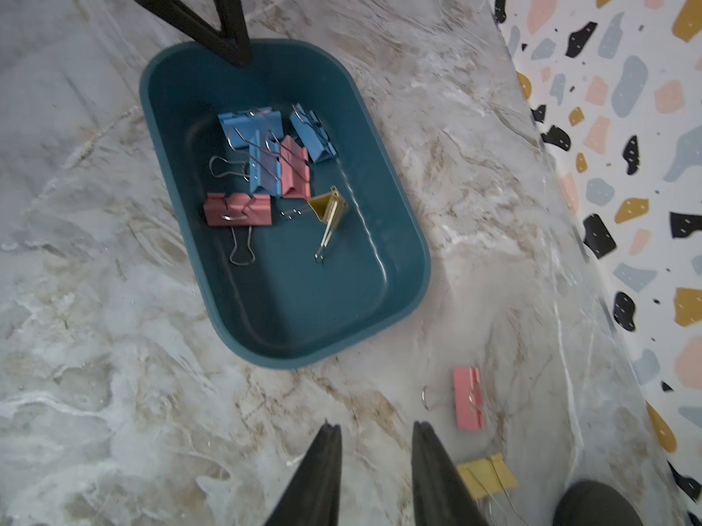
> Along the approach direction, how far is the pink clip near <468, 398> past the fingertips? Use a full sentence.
The forward offset of the pink clip near <468, 398> from the gripper's fingertips along the gripper's pointing direction is 0.134 m.
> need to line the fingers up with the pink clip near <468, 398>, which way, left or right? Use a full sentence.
Relative to the gripper, the pink clip near <468, 398> is on the right.
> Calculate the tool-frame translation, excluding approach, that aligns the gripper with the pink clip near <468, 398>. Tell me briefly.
Shift 0.081 m to the right and 0.136 m down.
